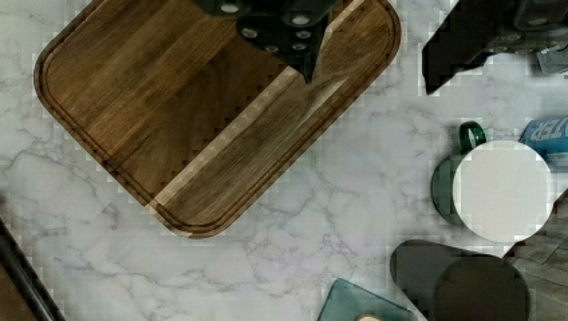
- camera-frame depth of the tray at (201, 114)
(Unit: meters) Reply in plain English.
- The range from the camera to the tray at (201, 114) is 0.517 m.
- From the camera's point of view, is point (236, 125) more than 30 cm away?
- yes
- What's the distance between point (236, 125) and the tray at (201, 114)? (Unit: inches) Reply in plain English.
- Straight-line distance, point (236, 125) to the tray at (201, 114): 1.8 in.
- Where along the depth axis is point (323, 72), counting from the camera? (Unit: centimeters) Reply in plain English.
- The camera is separated from point (323, 72) by 52.5 cm.
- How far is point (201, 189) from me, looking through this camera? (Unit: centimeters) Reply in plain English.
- The range from the camera to point (201, 189) is 50.8 cm.
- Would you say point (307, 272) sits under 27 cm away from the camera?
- no
